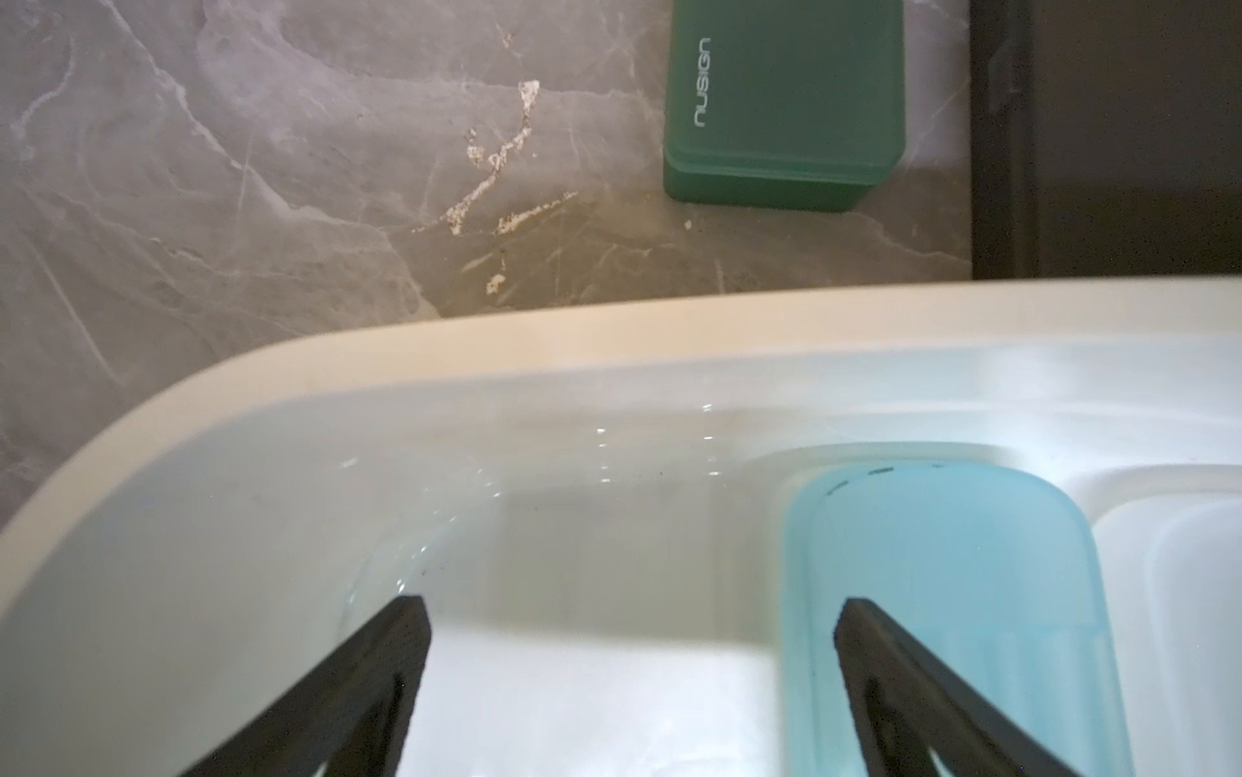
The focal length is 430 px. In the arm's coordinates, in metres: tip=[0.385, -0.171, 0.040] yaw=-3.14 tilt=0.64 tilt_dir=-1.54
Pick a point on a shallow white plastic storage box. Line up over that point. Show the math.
Shallow white plastic storage box: pixel (671, 316)
Where the gripper would land: (628, 578)
Offset right in the image ≈ 0.008 m
Offset up in the image ≈ 0.052 m
Image right, in the arm's axes = (cos(yaw), sin(yaw)) = (cos(-3.14), sin(-3.14)) = (-1.000, -0.002)
Image up, in the arm's axes = (-sin(yaw), cos(yaw)) = (0.002, -1.000)
Move = offset right × image right + offset up × image up = 0.008 × (-1.000, -0.002) + 0.052 × (0.002, -1.000) = (-0.008, -0.052) m
New position = tip + move = (0.385, -0.171) + (-0.008, -0.052) = (0.377, -0.223) m
Distance to move = √((-0.008)² + (-0.052)²) = 0.053 m
Lined up before moving (within 0.02 m)? 0.053 ≥ 0.02, so no
